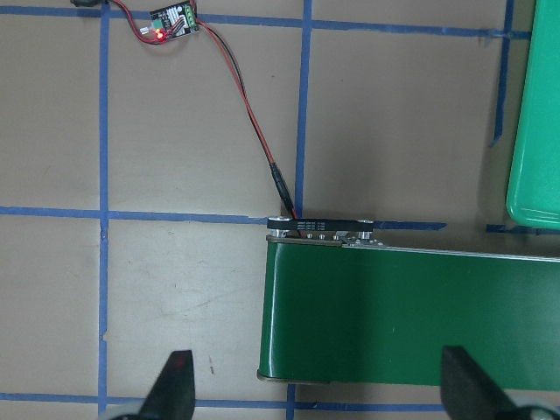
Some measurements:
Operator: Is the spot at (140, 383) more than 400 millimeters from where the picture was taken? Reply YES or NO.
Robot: YES
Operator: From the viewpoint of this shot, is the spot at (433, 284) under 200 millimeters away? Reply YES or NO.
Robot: NO
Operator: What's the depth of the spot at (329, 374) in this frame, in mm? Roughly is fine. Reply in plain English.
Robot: Roughly 444 millimeters.
